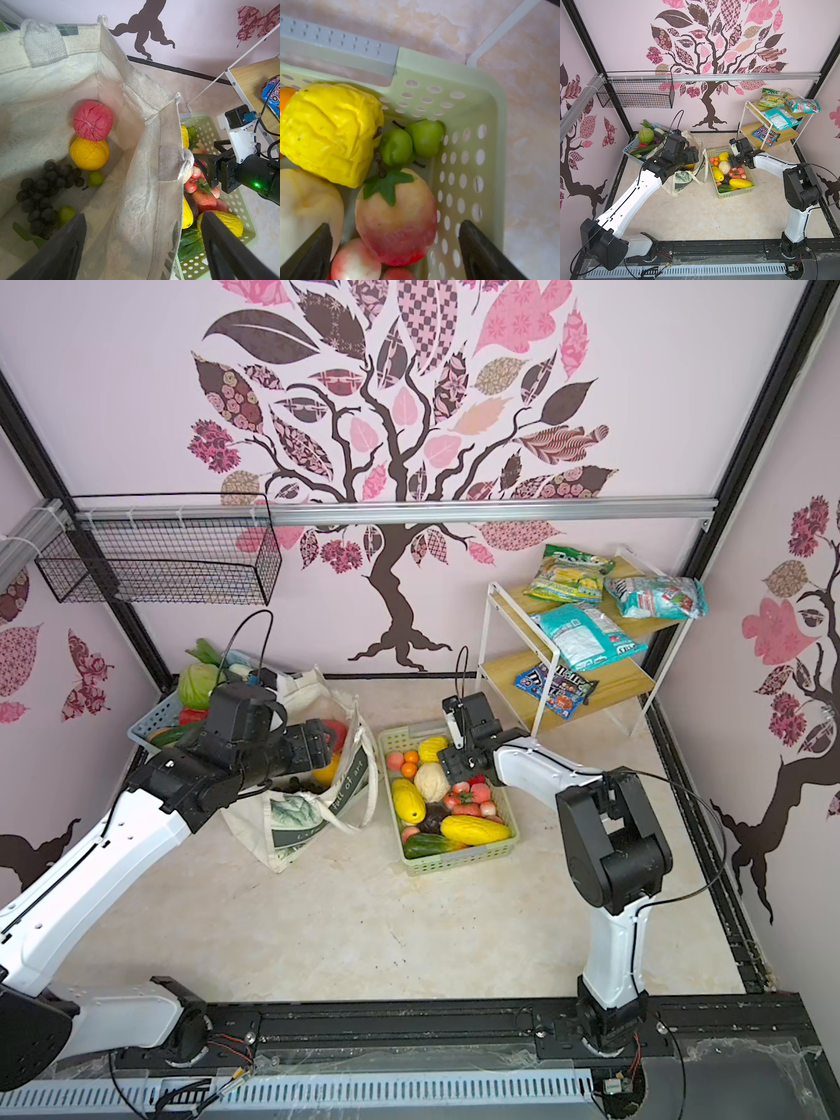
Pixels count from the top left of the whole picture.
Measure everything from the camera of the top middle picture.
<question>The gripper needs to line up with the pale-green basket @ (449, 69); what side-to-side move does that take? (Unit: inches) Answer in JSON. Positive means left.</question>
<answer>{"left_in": -1.2}</answer>
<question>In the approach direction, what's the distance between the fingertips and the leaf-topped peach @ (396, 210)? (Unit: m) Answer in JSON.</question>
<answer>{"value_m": 0.016}</answer>
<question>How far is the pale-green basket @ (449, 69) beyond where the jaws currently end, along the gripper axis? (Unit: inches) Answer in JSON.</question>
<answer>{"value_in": 1.5}</answer>
